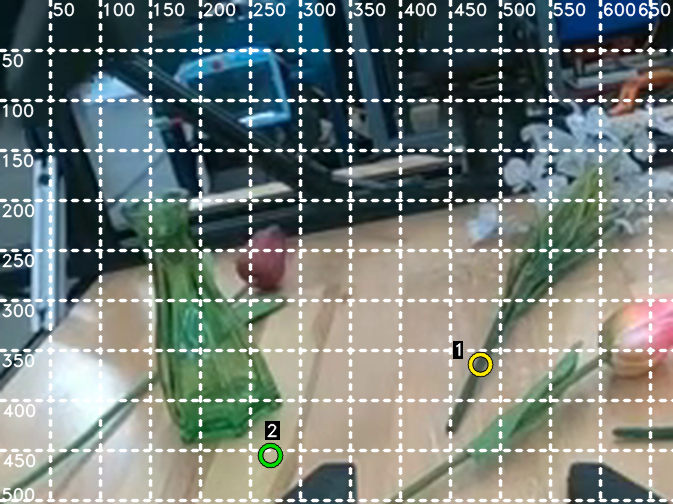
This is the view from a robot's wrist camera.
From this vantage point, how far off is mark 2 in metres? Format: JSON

{"answer_m": 0.451}

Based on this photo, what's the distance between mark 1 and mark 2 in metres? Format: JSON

{"answer_m": 0.123}

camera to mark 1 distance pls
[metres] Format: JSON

{"answer_m": 0.479}

